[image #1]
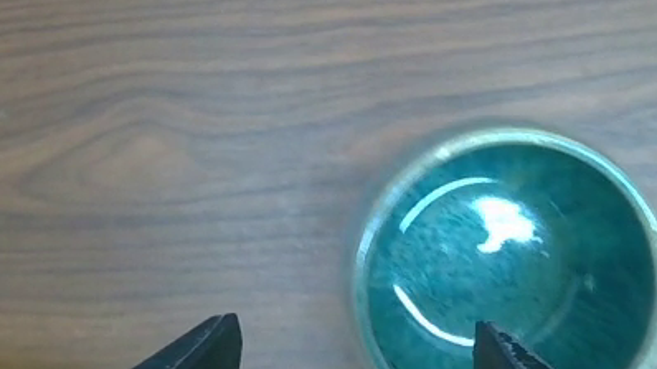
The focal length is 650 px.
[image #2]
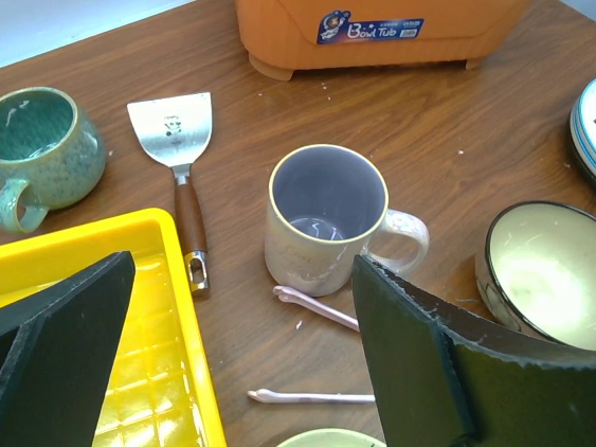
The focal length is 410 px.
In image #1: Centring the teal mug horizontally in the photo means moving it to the left.
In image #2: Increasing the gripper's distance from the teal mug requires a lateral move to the right.
